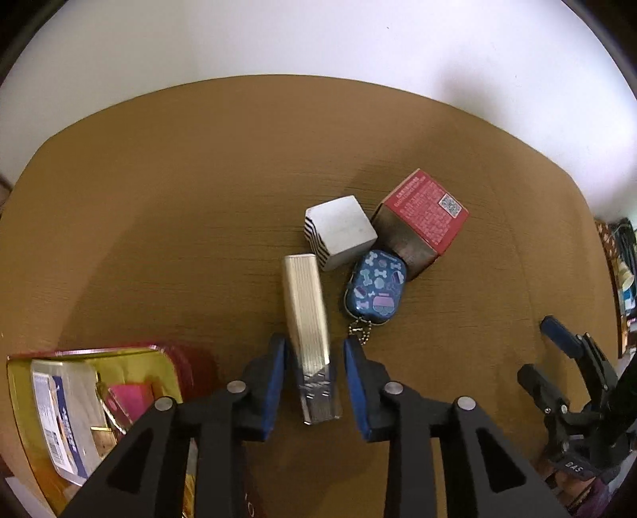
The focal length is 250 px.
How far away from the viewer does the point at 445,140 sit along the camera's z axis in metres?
0.224

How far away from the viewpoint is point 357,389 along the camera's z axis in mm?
85

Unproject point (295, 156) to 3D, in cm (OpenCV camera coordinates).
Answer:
(-1.7, -10.0, 19.5)

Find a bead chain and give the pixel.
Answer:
(362, 329)

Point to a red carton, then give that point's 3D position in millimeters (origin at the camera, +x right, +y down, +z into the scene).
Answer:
(424, 217), at (63, -31, 128)

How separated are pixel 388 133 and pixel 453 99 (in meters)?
0.186

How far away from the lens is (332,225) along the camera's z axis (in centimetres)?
13.8

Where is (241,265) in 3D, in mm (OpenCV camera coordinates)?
(-47, -4, 152)

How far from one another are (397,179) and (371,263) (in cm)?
10.5

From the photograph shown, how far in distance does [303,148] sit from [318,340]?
16.7 cm

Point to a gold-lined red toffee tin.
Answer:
[24,399]

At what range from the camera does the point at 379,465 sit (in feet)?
0.392

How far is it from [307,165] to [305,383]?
0.166m

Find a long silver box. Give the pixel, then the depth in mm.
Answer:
[309, 331], 116 mm

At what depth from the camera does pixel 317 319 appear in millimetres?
118

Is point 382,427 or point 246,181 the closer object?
point 382,427

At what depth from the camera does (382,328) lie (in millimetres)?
152

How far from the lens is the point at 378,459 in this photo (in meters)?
0.121

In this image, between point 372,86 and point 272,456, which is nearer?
point 272,456

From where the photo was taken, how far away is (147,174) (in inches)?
7.07
